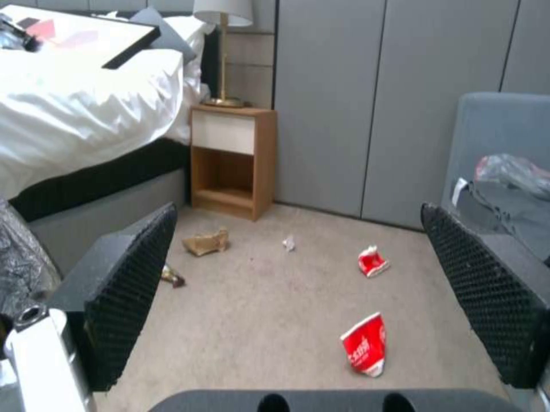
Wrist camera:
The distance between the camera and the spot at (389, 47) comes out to 1.33 m.
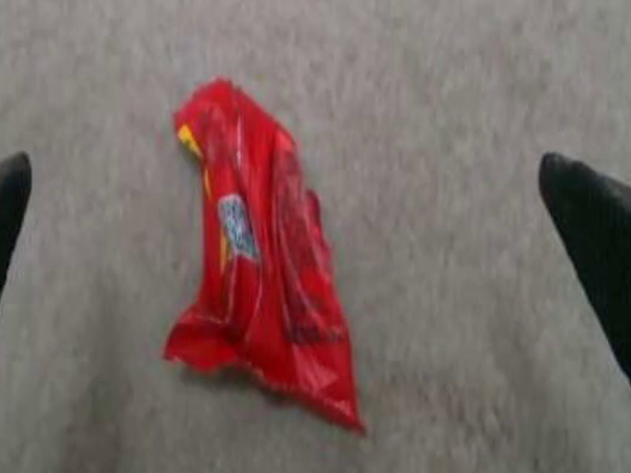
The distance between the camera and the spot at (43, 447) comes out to 0.15 m.
